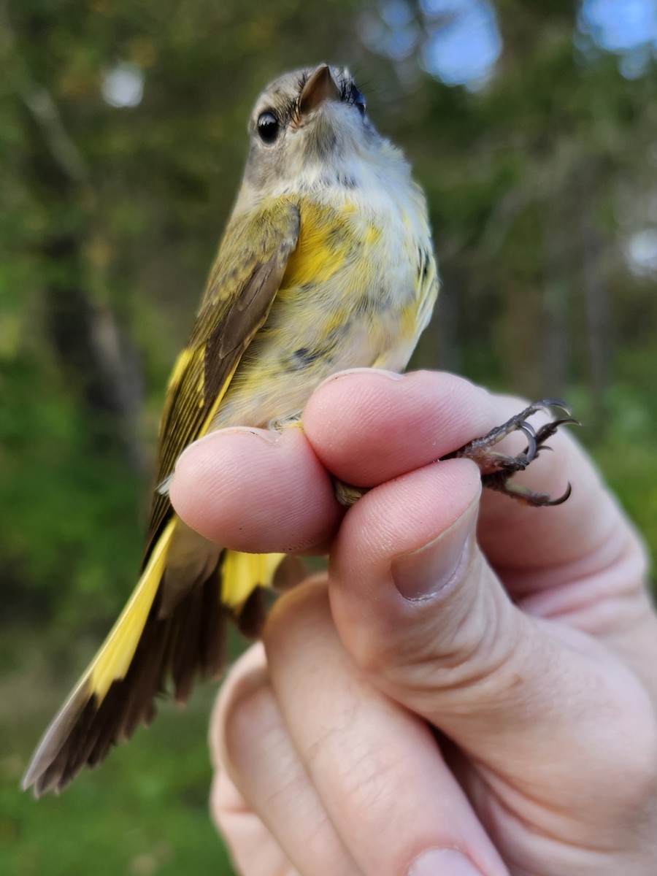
is the small songbird further away than 9 cm from cam
a) Yes b) No
Answer: a)
Taking the surface at (569,691) as the closer one, how much farther is the surface at (542,577)?
a) 5 cm b) 8 cm c) 3 cm
Answer: c)
Find the real distance, not the image one, between the surface at (238,482) and the small songbird @ (264,369).
a) 2 cm b) 4 cm
Answer: a)
Tell me how far into the scene the surface at (238,482) sits, measured from the camera.
a) 11 cm b) 3 cm c) 2 cm d) 6 cm
Answer: a)
